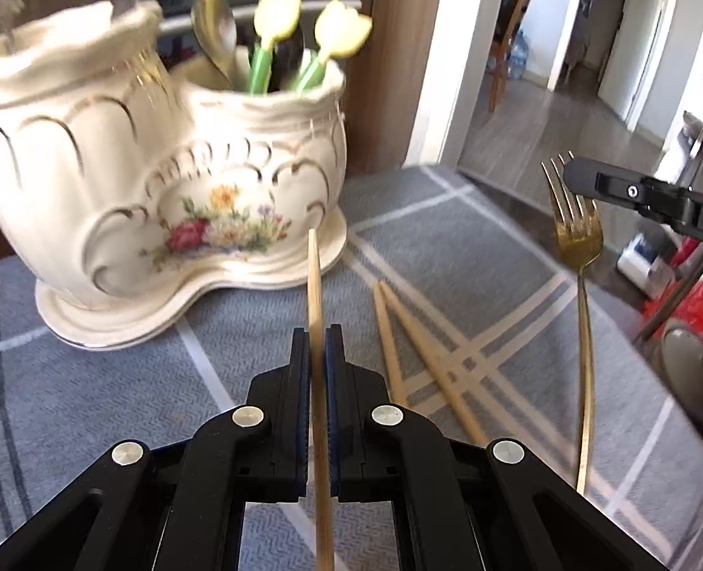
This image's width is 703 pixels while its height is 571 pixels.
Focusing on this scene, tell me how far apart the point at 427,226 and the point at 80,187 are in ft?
0.772

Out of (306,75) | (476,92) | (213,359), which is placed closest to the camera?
(306,75)

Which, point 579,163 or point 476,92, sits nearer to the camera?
point 579,163

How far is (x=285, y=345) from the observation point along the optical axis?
0.657 ft

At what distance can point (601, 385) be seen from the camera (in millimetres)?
207

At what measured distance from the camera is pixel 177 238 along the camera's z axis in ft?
0.493

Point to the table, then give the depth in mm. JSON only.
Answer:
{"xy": [65, 396], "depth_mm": 151}

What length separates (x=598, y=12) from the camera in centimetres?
285.2

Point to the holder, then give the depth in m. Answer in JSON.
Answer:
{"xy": [154, 180], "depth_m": 0.124}

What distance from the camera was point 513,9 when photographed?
5.050ft

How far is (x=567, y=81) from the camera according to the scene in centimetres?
334.0

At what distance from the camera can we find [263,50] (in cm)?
16.2

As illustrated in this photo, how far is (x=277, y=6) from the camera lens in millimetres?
154

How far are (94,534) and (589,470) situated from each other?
0.724 feet

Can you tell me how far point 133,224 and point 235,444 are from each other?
9.3 centimetres

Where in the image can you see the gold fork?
(579, 257)

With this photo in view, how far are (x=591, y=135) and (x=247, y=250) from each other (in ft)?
9.389

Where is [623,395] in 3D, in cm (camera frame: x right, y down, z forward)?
(17.8, 7.6, 20.3)

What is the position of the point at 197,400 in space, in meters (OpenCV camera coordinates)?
(-0.072, 0.056, 0.171)

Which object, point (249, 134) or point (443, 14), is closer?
point (249, 134)
